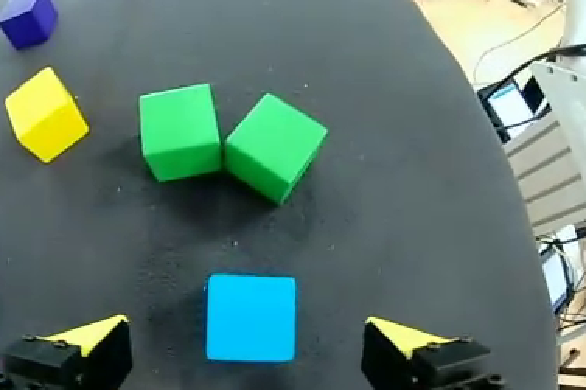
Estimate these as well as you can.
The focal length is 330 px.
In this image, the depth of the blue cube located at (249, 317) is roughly 0.11 m.
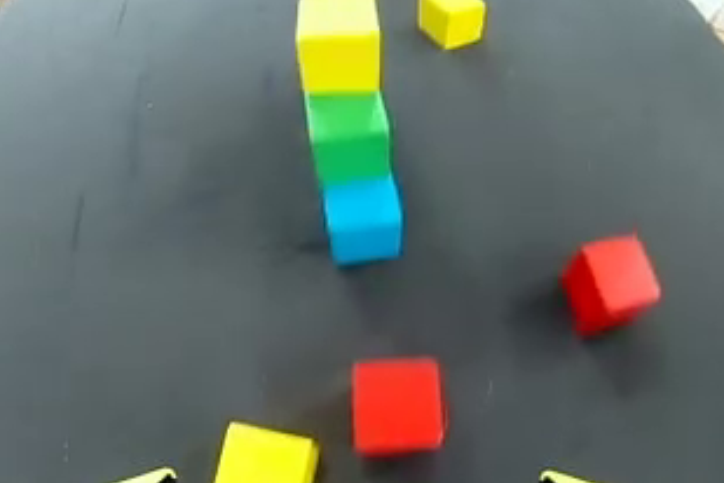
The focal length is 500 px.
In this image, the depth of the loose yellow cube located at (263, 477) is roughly 0.16 m.
